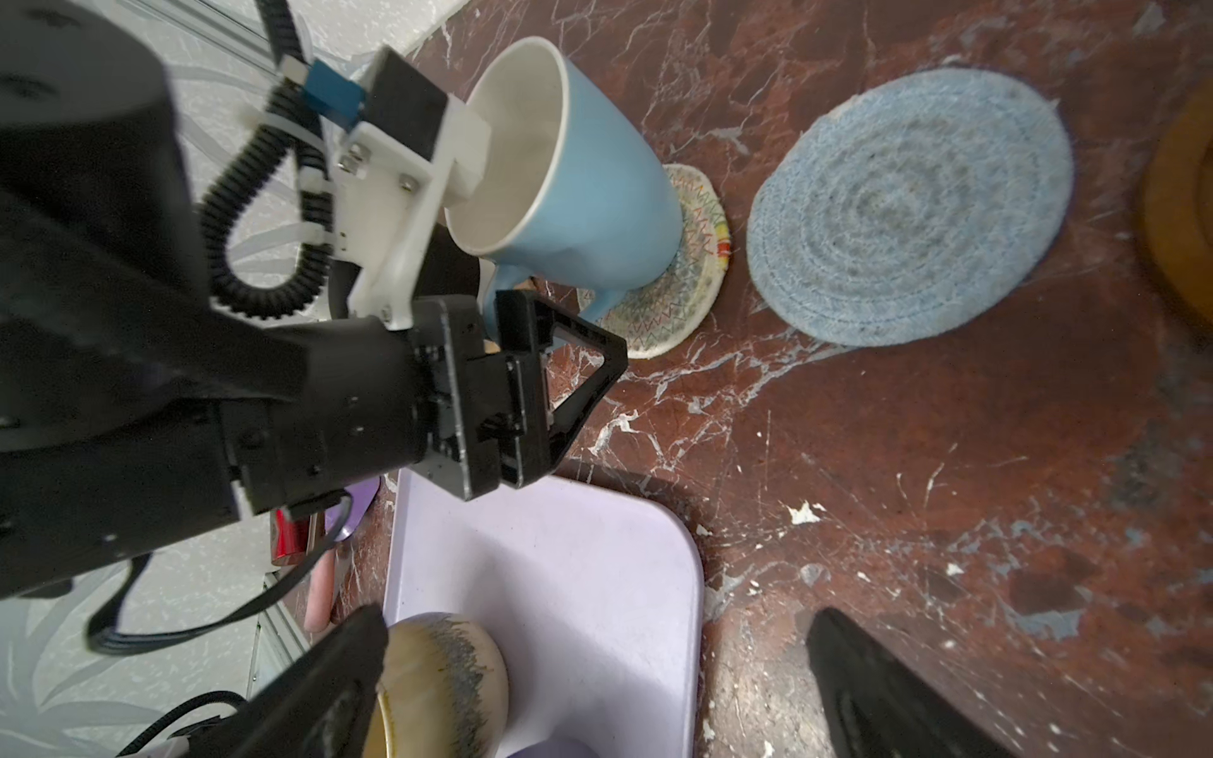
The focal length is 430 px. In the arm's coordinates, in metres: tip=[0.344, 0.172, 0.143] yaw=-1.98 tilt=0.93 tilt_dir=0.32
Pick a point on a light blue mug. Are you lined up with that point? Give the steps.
Light blue mug: at (570, 214)
Where the gripper would land if it went straight down: (782, 542)
Gap right in the image: about -0.041 m
Gap up in the image: about 0.124 m
Image right, in the arm's axes = (cos(yaw), sin(yaw)) = (cos(-1.98), sin(-1.98)) = (-0.398, -0.917)
Image up, in the arm's axes = (-sin(yaw), cos(yaw)) = (0.917, -0.398)
Move = gap right * image right + gap up * image up = -0.041 * (-0.398, -0.917) + 0.124 * (0.917, -0.398) = (0.130, -0.012) m
New position = tip + move = (0.344, 0.172) + (0.130, -0.012) = (0.474, 0.160) m
Length of the move = sqrt(0.130^2 + (-0.012)^2) = 0.131 m
Lined up (within 0.02 m)? 0.131 >= 0.02, so no
